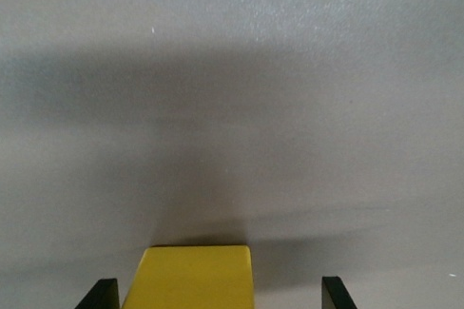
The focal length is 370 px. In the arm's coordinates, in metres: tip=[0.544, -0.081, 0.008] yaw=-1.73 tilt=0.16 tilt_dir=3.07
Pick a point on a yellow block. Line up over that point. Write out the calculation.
Yellow block: pixel (190, 303)
Where the gripper would land: (220, 286)
Offset right in the picture ≈ -0.009 m
Offset up in the picture ≈ 0.014 m (measured in the arm's xy plane; from this camera angle, the point appears below the landing spot)
Picture right, in the arm's axes = (cos(yaw), sin(yaw)) = (cos(-1.73), sin(-1.73)) = (-0.159, -0.987)
Picture up, in the arm's axes = (-sin(yaw), cos(yaw)) = (0.987, -0.159)
Move = offset right × picture right + offset up × picture up = -0.009 × (-0.159, -0.987) + 0.014 × (0.987, -0.159) = (0.015, 0.007) m
New position = tip + move = (0.544, -0.081) + (0.015, 0.007) = (0.559, -0.074) m
Distance to move = √(0.015² + 0.007²) = 0.017 m
Lined up to begin with (within 0.02 m)? 0.017 < 0.02, so yes
